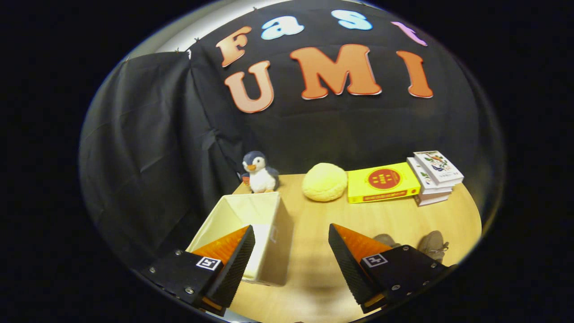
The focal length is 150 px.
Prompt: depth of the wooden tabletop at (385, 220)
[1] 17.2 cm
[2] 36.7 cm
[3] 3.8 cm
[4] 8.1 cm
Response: 2

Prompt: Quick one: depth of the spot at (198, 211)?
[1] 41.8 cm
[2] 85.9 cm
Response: 2

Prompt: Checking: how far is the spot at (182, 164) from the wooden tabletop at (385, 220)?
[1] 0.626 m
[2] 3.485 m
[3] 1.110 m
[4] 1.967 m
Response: 3

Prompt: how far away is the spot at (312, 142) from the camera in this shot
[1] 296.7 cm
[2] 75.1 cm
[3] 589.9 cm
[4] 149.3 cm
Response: 2

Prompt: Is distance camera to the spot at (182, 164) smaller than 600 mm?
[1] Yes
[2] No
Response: 2

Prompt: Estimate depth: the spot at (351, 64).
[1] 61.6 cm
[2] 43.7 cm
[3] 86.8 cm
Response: 2

